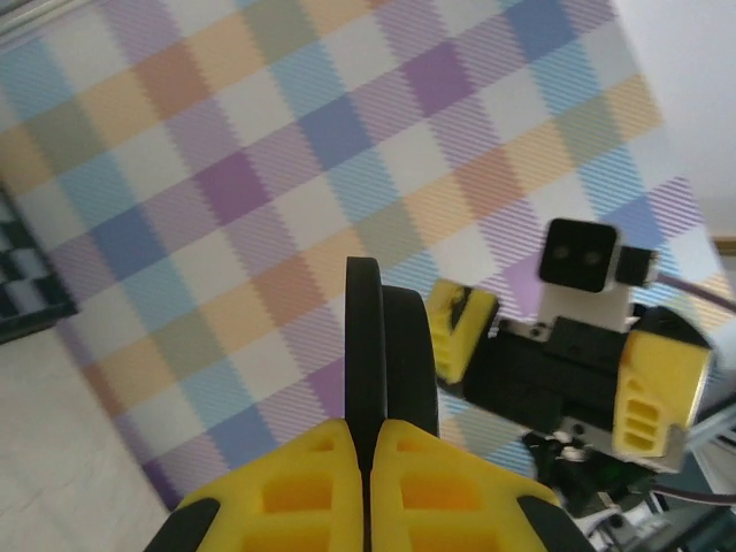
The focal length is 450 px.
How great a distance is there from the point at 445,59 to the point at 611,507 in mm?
609

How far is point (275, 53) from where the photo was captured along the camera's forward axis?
663 mm

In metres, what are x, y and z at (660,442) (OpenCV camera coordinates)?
(0.123, 0.068, 0.184)

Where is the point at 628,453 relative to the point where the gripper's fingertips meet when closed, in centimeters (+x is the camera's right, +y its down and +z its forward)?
(11.9, 4.4, 10.8)

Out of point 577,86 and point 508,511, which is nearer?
point 508,511

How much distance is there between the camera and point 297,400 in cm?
71.3

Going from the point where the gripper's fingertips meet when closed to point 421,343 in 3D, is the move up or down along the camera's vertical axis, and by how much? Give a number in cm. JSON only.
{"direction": "up", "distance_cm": 1.9}

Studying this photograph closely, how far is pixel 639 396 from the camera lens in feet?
0.58

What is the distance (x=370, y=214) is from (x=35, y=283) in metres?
0.45

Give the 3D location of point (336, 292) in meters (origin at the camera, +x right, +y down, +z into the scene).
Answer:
(-0.039, 0.024, 0.702)

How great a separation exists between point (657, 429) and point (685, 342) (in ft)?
0.48

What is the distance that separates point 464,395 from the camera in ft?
0.87

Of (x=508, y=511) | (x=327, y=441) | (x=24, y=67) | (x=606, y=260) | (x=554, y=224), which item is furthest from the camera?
(x=24, y=67)

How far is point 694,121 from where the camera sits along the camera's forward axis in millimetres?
1919

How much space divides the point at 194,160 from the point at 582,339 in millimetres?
596

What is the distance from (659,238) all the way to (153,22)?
2.767ft

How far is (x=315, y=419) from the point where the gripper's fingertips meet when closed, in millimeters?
658

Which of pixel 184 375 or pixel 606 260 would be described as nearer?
pixel 606 260

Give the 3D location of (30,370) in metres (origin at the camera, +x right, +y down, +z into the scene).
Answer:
(-0.394, 0.111, 0.531)

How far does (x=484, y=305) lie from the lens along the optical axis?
0.838 feet

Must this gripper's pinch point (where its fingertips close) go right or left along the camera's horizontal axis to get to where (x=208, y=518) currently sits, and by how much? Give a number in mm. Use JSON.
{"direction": "left", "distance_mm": 21}

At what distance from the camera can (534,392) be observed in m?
0.25

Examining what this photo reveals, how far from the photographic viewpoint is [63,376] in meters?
0.58

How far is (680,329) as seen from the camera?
0.30 meters

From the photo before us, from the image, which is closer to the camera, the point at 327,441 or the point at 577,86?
the point at 327,441

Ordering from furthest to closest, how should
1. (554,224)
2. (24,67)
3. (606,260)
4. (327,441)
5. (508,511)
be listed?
1. (24,67)
2. (554,224)
3. (606,260)
4. (327,441)
5. (508,511)

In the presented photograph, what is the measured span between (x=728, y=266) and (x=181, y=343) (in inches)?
96.88
